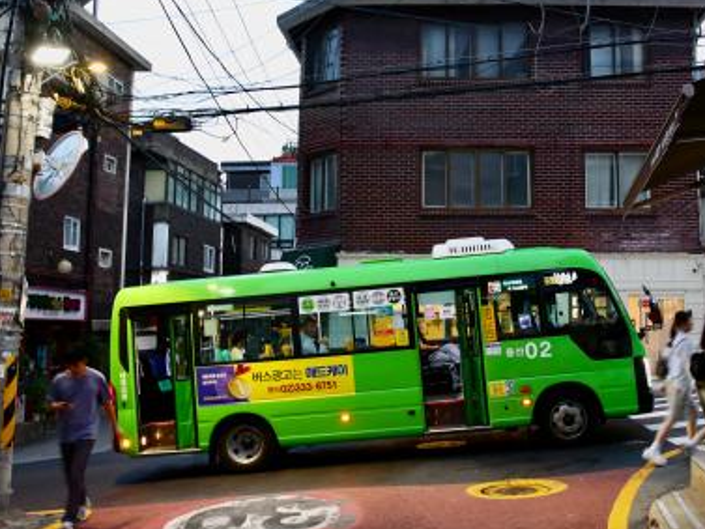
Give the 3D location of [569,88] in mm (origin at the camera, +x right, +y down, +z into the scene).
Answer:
(5287, -4285, 20950)

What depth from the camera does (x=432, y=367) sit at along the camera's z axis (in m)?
12.1

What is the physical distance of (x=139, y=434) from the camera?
12377 millimetres

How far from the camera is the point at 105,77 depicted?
27714 mm

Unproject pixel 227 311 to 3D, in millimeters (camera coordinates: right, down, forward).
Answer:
(-1748, 653, 12510)

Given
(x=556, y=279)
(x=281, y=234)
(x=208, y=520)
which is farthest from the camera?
(x=281, y=234)

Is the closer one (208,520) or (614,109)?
(208,520)

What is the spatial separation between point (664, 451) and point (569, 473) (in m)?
1.86

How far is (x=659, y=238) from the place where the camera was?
20883 millimetres

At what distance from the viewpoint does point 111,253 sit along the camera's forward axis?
1128 inches

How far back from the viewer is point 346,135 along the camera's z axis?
21279 mm

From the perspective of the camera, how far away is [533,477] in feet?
32.5

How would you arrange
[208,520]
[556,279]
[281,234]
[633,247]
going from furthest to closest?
1. [281,234]
2. [633,247]
3. [556,279]
4. [208,520]

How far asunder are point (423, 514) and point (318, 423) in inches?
162

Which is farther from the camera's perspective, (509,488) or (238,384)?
(238,384)

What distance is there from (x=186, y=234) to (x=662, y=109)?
800 inches

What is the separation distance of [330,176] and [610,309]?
11.2 metres

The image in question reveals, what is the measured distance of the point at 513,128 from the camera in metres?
21.0

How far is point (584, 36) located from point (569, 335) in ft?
36.9

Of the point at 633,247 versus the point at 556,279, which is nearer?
the point at 556,279

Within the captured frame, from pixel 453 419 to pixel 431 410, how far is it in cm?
34

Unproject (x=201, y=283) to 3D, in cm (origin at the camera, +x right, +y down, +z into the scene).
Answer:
(-214, 26, 1268)

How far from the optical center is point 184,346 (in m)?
12.5
